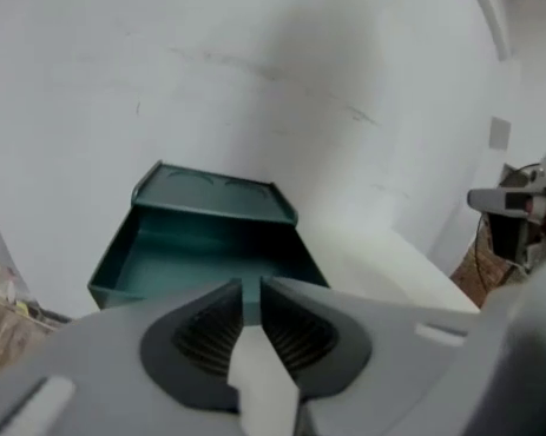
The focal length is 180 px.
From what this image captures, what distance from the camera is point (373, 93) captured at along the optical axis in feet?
1.104

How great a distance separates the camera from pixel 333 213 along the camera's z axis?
0.493 meters

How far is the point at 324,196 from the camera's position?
0.448 m

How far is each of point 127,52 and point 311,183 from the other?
44.8 cm

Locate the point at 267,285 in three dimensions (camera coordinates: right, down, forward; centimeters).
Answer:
(-0.3, 4.1, 10.7)

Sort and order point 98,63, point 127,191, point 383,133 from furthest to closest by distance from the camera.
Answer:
1. point 383,133
2. point 127,191
3. point 98,63

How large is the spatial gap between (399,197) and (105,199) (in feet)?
2.753

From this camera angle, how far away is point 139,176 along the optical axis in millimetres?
271

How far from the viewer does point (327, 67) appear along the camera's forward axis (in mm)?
276

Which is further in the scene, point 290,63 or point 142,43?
point 290,63

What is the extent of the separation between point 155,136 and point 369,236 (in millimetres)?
681

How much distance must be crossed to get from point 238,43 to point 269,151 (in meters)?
0.207

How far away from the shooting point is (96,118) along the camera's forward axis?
184mm

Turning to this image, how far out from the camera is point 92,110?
174 mm

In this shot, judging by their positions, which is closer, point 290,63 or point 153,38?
point 153,38

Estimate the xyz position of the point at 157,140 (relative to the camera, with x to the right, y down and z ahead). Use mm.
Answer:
(-200, -133, 251)

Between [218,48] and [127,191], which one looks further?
[127,191]

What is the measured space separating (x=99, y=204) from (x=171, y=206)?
0.233 meters

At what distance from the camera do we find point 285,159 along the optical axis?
1.176 feet

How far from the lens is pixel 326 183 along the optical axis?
1.403ft

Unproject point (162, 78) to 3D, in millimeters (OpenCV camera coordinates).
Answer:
(-173, -224, 198)

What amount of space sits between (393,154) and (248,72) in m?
0.451

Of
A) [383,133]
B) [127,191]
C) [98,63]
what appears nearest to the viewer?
[98,63]
